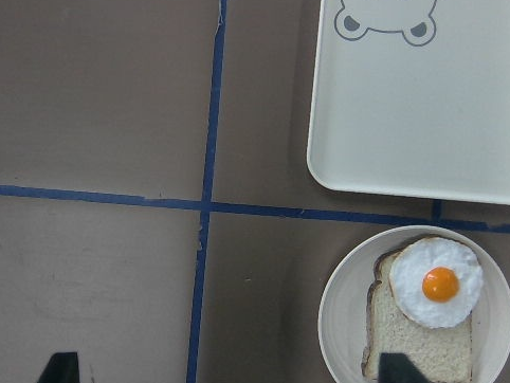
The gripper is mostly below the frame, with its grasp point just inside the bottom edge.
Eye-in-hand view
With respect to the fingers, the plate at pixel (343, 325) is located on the right.
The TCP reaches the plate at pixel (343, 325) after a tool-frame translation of 14.8 cm to the right, 11.9 cm down and 33.3 cm forward.
